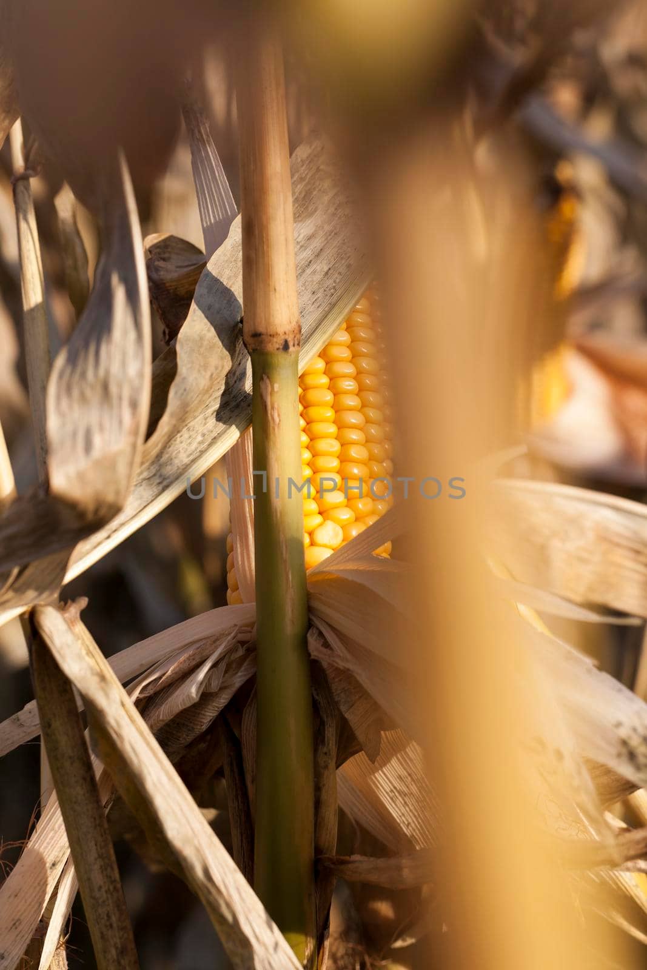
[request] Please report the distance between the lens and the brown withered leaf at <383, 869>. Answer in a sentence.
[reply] The distance between the camera and the brown withered leaf at <383, 869> comes out to 363 millimetres.
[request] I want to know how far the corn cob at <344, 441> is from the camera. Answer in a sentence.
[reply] In camera coordinates, the corn cob at <344, 441> has a depth of 418 millimetres.
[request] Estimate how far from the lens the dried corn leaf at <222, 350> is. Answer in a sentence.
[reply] In this image, the depth of the dried corn leaf at <222, 350> is roughly 347 millimetres.
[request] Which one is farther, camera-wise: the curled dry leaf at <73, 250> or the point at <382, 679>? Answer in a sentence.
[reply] When the curled dry leaf at <73, 250> and the point at <382, 679> are compared by camera distance, the farther is the curled dry leaf at <73, 250>.
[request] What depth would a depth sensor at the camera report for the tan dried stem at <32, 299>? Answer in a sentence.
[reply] In this image, the depth of the tan dried stem at <32, 299> is roughly 428 millimetres.
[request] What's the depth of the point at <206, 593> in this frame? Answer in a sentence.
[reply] The point at <206, 593> sits 572 millimetres from the camera.
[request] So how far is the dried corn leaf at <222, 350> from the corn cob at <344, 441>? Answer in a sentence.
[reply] The Euclidean distance from the dried corn leaf at <222, 350> to the corn cob at <344, 441> measures 89 millimetres.
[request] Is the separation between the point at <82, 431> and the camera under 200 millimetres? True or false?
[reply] false
